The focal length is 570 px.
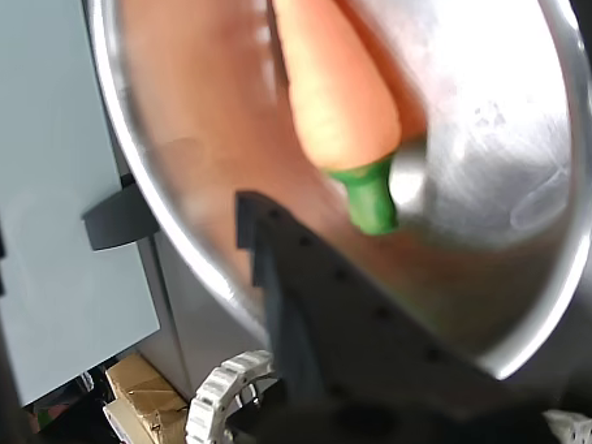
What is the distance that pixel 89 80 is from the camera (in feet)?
1.48

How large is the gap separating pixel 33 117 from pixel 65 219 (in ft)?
0.34

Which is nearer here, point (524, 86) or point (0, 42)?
point (524, 86)

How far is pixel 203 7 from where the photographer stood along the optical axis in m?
0.25

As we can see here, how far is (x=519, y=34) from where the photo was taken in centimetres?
19.4

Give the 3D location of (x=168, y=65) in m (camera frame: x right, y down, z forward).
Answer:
(-0.059, -0.074, 0.250)

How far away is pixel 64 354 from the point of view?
52.3cm

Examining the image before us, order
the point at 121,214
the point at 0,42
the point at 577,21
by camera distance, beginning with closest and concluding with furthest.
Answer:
the point at 577,21 < the point at 0,42 < the point at 121,214

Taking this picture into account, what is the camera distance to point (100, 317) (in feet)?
1.78

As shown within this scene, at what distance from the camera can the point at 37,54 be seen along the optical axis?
40.9cm

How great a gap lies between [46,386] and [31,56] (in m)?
0.33

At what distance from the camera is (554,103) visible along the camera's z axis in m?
0.20

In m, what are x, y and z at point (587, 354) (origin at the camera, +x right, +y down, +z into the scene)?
(0.141, 0.061, 0.231)

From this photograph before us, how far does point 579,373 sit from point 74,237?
0.43 metres

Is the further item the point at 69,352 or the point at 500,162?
the point at 69,352

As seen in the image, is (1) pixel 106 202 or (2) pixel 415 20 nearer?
(2) pixel 415 20

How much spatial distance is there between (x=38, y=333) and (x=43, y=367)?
4.1 cm

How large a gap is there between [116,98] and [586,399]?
0.27 metres

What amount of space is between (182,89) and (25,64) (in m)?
0.23

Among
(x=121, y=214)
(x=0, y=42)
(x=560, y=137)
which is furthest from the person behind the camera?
(x=121, y=214)

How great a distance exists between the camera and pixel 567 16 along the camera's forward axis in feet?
0.28

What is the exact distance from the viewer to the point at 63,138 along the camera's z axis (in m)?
0.45

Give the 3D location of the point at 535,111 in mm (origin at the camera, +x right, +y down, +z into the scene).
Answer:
(97, -45, 205)
